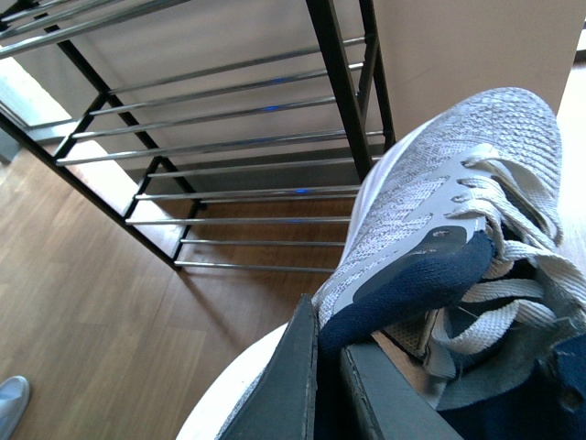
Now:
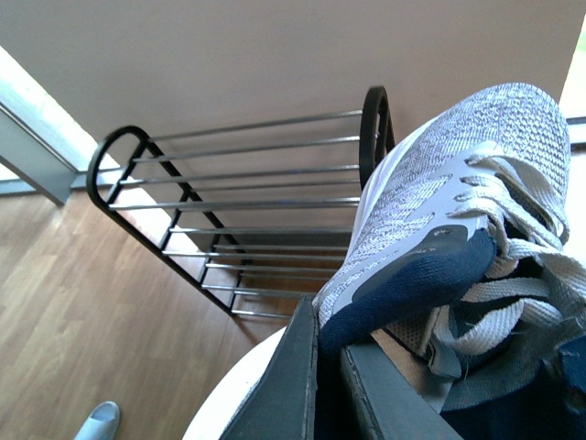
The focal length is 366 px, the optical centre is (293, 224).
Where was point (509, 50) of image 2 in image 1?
[506, 52]
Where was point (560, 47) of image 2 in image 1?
[557, 49]
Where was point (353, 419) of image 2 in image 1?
on the gripper
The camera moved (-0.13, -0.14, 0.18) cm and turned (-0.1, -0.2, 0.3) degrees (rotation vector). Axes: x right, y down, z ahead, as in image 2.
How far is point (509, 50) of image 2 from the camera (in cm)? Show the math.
Same point in image 1: (506, 52)
Lens distortion: small
Without the rotation = (506, 52) rotated by (0.1, 0.2, -0.3) degrees = (507, 50)
Shift in x = 507 - 509 = -2 px, too small to triangulate
Estimated depth ≈ 43.4 cm
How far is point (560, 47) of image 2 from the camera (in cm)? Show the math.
Same point in image 1: (557, 49)
Lens distortion: small
Without the rotation = (557, 49) rotated by (0.1, 0.2, -0.3) degrees = (558, 46)
Shift in x = 558 - 560 = -2 px, too small to triangulate
Estimated depth ≈ 42.0 cm
